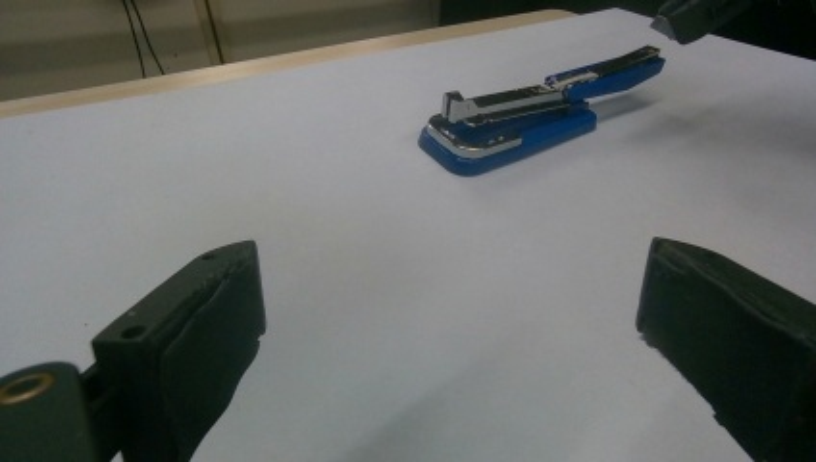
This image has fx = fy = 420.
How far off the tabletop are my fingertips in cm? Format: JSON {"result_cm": 6.8}
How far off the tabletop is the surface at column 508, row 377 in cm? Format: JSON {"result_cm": 0.0}
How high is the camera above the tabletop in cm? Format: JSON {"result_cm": 15.0}
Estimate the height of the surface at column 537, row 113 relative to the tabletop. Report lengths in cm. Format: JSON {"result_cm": 2.0}
